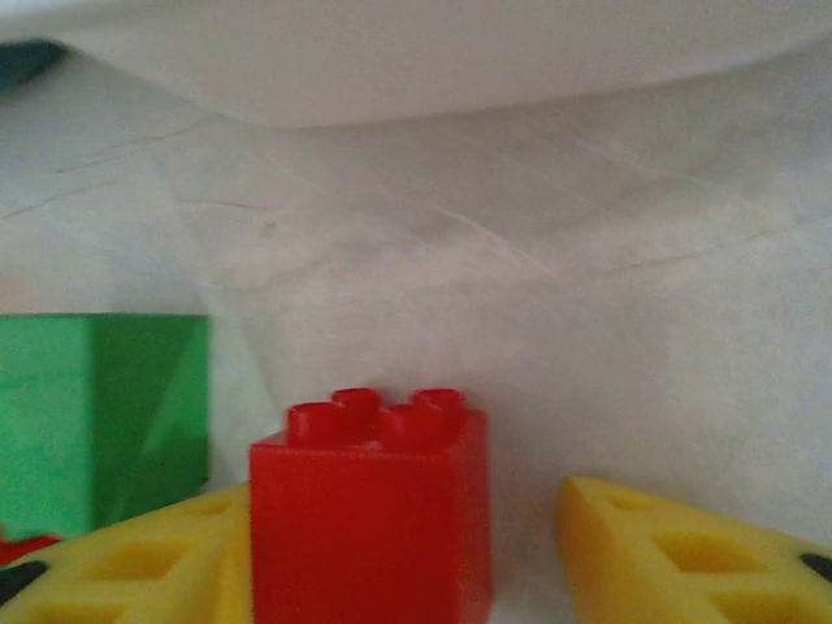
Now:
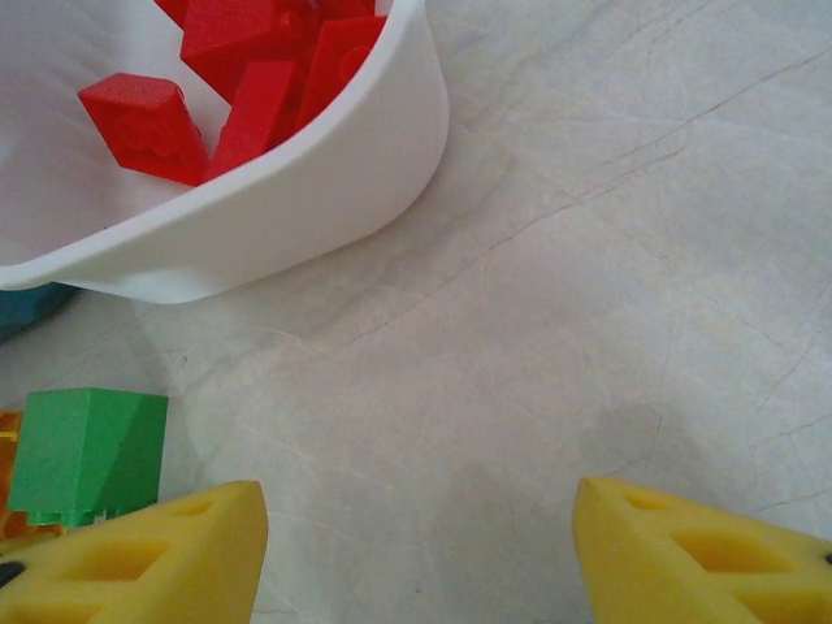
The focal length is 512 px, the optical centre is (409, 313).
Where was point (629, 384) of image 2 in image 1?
out of view
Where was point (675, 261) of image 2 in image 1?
out of view
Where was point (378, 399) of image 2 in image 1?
[656, 389]
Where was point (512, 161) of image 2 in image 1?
out of view
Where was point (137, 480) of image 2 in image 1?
[188, 423]
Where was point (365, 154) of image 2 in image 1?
out of view
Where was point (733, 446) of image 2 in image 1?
out of view
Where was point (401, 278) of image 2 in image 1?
[748, 174]
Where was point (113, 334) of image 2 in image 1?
[134, 152]
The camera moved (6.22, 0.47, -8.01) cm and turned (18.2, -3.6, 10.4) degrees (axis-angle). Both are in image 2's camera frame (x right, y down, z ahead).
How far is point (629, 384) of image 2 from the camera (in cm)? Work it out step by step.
Match in image 1: out of view, so can't triangulate
Estimated depth ≈ 13.3 cm
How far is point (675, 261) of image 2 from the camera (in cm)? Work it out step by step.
Match in image 1: out of view, so can't triangulate
Estimated depth ≈ 13.6 cm
